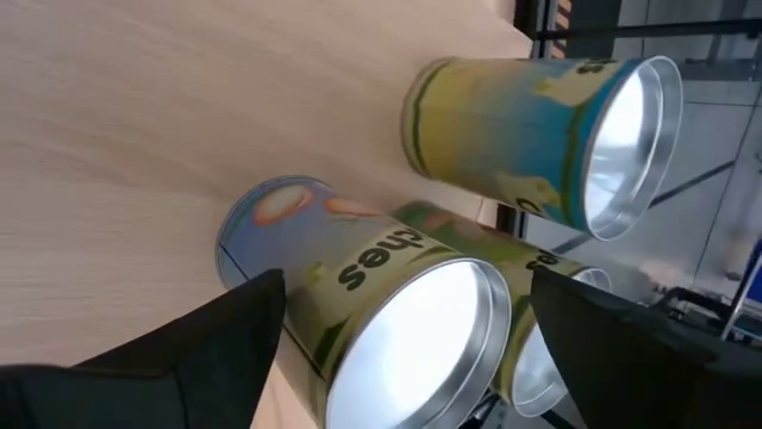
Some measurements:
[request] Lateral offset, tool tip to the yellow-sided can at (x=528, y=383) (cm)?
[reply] Something like 5.4 centimetres to the right.
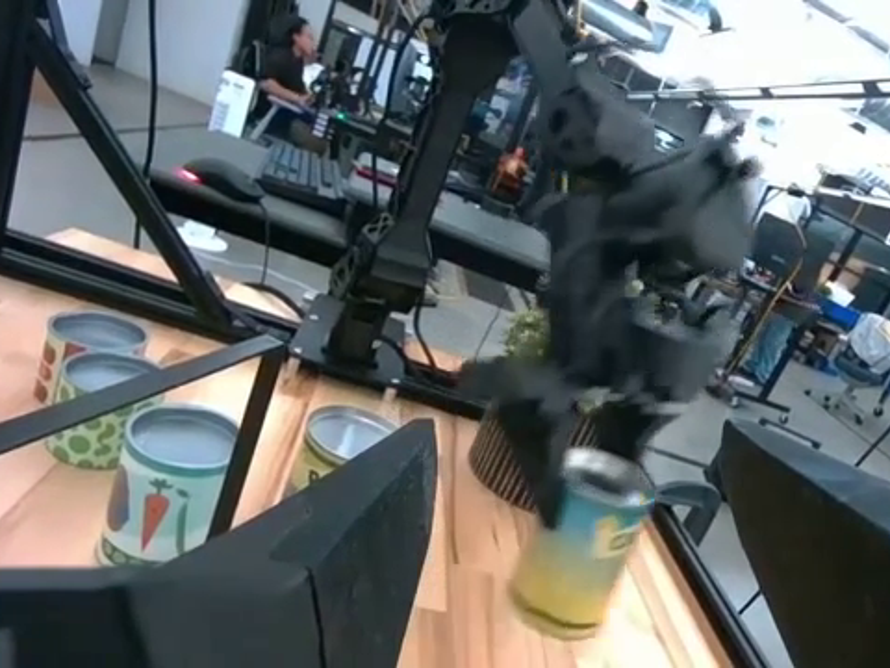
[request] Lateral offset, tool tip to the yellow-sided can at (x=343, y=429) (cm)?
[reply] Something like 13.4 centimetres to the left.
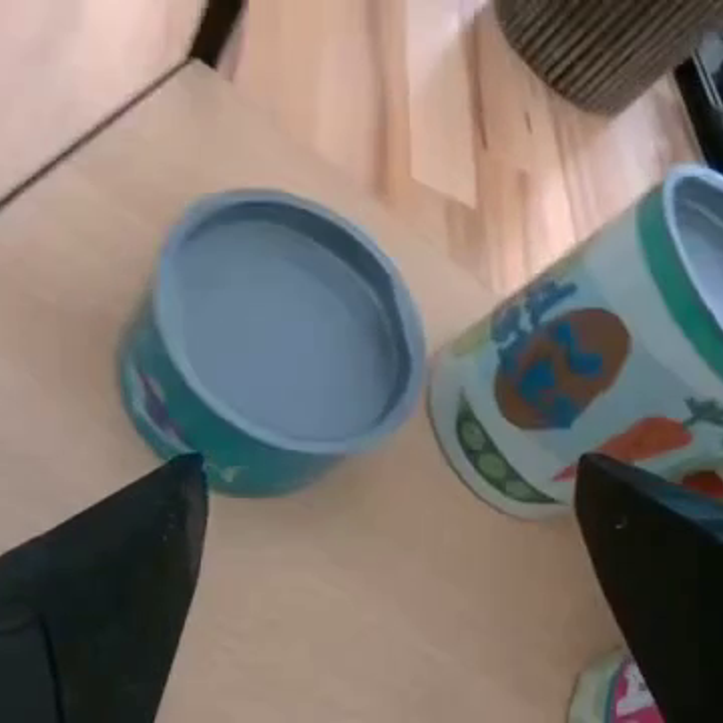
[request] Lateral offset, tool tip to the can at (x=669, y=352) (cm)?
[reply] Something like 5.7 centimetres to the right.
